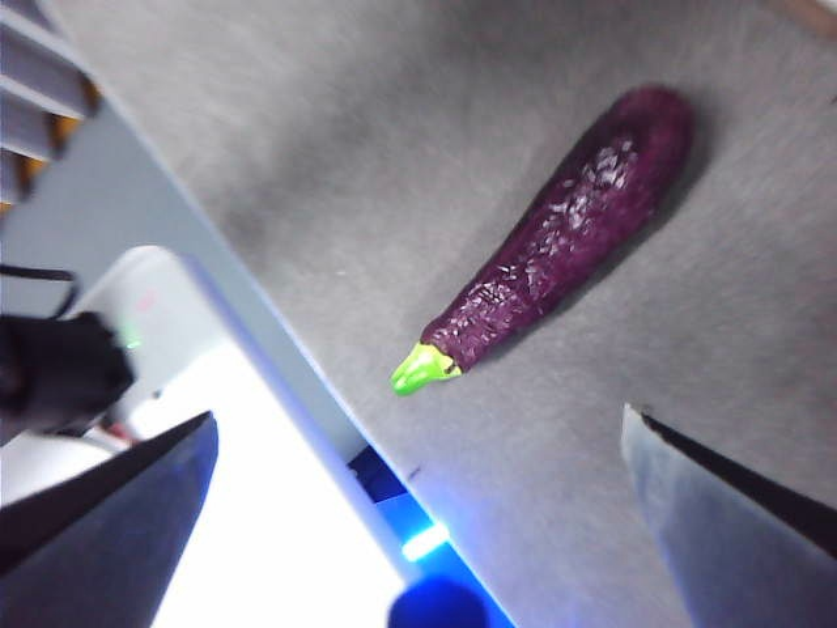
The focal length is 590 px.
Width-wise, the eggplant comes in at 4 cm.
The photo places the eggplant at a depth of 24 cm.
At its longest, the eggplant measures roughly 15 cm.
